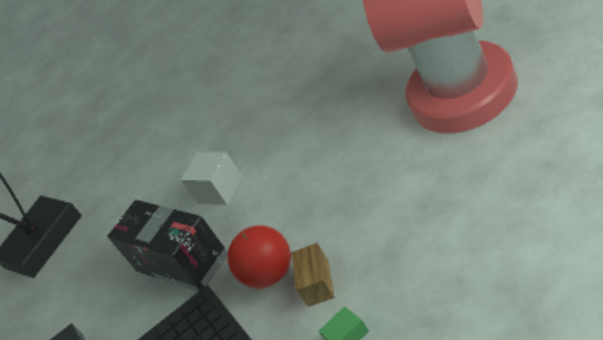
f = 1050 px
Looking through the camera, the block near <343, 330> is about 1.1 meters away.
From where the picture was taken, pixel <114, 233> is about 1.3 meters away.
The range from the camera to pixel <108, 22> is 1.9 meters.
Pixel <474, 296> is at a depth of 1.1 meters.
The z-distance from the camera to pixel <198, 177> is 1.4 meters.
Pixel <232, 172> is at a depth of 1.4 meters.
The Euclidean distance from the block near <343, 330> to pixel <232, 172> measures 0.3 meters.
